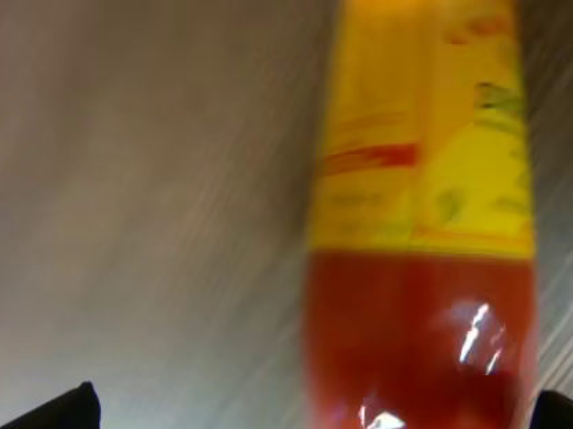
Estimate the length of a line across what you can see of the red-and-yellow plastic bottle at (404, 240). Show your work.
Physical size: about 5.1 cm
Opposite edges: (309, 240), (533, 240)
Apparent size = 533 - 309 = 224 px
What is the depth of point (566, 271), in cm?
14.8
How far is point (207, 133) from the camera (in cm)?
15.2
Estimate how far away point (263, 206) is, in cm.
15.2
